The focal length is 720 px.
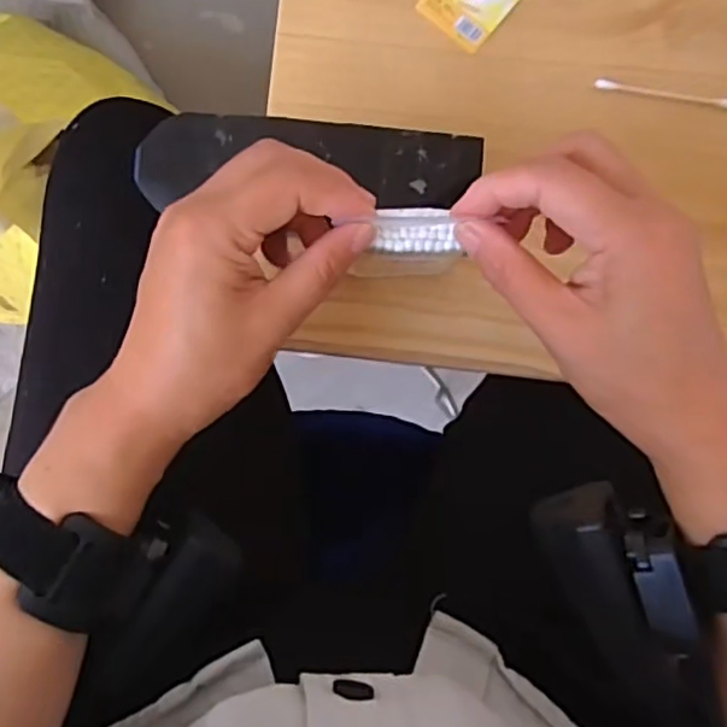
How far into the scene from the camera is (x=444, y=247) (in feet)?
0.986

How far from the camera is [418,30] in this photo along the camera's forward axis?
1.161 feet

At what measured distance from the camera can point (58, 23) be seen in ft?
2.606

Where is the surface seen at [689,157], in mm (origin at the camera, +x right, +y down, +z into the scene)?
(162, -107, 374)

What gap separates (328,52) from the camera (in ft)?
1.146

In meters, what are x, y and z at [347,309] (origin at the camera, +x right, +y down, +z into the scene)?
(-0.009, -0.030, 0.369)

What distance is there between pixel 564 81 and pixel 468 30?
0.181 feet

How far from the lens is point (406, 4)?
13.84 inches

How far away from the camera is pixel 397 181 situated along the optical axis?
363 millimetres

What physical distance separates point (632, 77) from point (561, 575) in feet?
0.793

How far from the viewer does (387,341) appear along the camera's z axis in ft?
1.224

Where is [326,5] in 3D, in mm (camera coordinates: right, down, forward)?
(-19, -185, 345)

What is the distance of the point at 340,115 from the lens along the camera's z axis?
1.166ft

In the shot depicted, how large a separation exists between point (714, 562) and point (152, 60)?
2.622 feet

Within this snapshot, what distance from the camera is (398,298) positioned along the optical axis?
1.206ft

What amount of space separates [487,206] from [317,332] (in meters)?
0.128

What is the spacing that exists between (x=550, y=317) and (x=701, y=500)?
7.7 centimetres

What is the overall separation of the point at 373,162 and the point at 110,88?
1.418ft
